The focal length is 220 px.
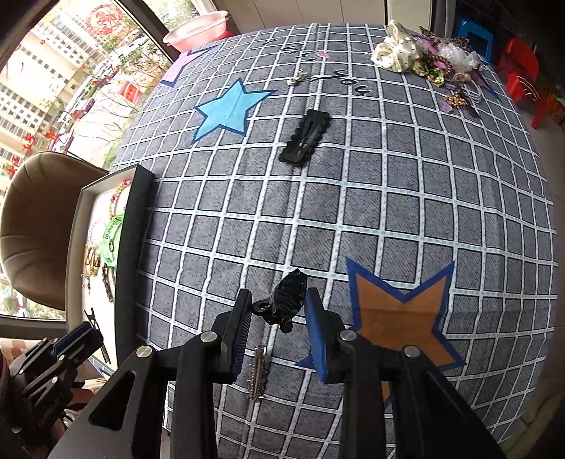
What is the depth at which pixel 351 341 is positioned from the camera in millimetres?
75

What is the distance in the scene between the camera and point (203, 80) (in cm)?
30.3

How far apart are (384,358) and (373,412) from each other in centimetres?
3.1

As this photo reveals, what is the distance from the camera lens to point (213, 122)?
0.855ft

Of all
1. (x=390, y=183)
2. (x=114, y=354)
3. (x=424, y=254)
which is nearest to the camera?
(x=424, y=254)

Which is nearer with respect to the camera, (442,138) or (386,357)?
(386,357)

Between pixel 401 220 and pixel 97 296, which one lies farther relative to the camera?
pixel 97 296

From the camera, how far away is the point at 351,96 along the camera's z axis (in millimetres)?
213

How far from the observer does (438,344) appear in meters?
0.139

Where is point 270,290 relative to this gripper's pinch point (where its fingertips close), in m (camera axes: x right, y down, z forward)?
(-0.007, 0.008, 0.063)

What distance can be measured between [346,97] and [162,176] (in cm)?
26.5

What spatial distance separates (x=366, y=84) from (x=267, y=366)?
34.6cm

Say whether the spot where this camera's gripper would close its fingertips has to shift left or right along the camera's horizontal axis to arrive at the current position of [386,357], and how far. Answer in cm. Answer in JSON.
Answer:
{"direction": "right", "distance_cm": 4.2}

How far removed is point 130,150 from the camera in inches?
12.43

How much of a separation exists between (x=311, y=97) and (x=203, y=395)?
0.293 metres

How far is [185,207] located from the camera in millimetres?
241

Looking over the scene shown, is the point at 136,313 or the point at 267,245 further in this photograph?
the point at 136,313

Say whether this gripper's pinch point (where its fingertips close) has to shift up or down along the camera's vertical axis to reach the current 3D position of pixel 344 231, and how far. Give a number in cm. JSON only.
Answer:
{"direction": "up", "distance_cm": 4.5}

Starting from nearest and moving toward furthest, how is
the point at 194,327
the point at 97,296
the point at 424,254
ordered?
1. the point at 424,254
2. the point at 194,327
3. the point at 97,296

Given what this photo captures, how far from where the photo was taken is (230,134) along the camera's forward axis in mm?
247

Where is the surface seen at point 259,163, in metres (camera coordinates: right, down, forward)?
(-0.019, -0.084, 0.224)

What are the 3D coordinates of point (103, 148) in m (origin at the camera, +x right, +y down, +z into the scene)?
(-0.904, -0.487, 0.785)

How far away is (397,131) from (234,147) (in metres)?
0.189

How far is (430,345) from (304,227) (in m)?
0.163

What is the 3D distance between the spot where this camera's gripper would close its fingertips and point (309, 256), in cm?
7.0

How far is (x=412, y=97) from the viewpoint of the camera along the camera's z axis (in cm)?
19.0

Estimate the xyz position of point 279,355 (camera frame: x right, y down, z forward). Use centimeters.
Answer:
(0.2, 10.3, 17.8)
